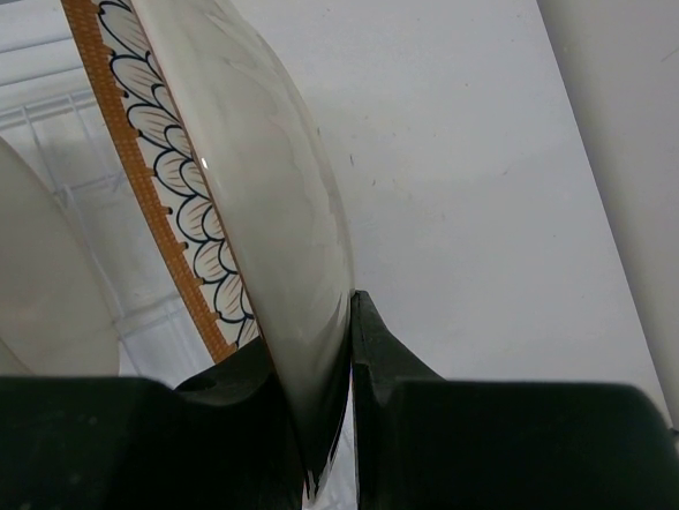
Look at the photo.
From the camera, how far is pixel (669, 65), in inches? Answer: 15.4 inches
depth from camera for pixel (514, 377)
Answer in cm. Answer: 42.9 centimeters
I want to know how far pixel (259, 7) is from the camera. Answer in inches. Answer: 15.2 inches
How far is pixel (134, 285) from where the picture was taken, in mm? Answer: 340 millimeters
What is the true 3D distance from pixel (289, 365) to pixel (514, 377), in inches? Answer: 15.6 inches
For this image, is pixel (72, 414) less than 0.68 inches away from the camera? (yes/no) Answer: no
